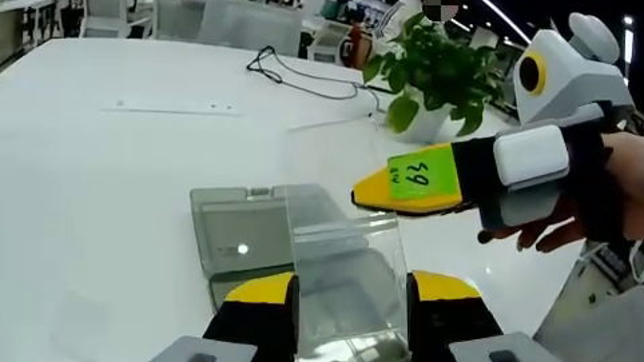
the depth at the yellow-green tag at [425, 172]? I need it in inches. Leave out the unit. 4.6
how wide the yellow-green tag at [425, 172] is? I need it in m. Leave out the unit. 0.020
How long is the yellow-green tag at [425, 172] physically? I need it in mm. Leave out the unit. 29
